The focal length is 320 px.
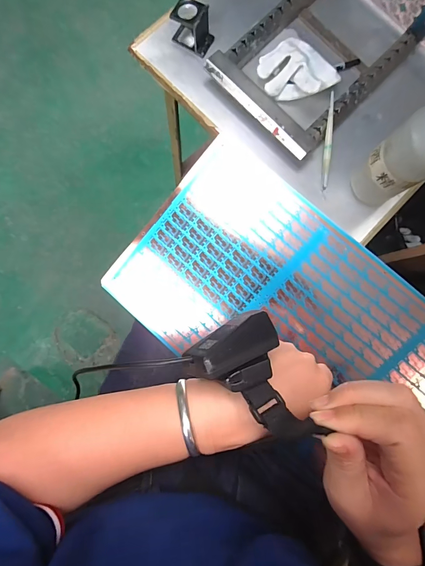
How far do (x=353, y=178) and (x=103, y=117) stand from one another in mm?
835

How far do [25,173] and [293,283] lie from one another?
0.95 m

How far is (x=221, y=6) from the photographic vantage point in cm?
50.8

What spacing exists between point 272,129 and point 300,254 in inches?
8.07

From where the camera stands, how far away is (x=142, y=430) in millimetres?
236

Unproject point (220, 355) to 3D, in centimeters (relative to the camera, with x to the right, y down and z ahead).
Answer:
(0.5, 4.7, 20.9)

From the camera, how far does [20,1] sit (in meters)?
0.96

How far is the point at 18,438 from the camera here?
0.23 m

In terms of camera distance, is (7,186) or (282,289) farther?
(7,186)

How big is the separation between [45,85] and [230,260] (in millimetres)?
999

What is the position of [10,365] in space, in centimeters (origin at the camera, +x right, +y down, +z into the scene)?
(-57.6, 23.5, 90.7)

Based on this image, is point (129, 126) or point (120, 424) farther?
point (129, 126)

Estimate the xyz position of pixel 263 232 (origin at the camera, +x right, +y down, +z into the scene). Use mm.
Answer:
(62, -61, 388)

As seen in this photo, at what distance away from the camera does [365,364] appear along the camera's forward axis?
376mm

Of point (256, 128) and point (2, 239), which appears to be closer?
point (256, 128)

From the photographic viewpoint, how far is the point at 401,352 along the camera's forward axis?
0.37m

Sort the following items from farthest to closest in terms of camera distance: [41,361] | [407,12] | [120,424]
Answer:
[41,361] > [407,12] > [120,424]

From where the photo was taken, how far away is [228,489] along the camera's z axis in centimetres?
35.0

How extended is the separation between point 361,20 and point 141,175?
2.082 feet

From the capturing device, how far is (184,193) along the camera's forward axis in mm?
399

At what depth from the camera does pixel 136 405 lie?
9.64 inches

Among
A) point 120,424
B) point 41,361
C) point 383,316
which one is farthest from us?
point 41,361

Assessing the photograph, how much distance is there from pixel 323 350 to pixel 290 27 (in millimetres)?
501
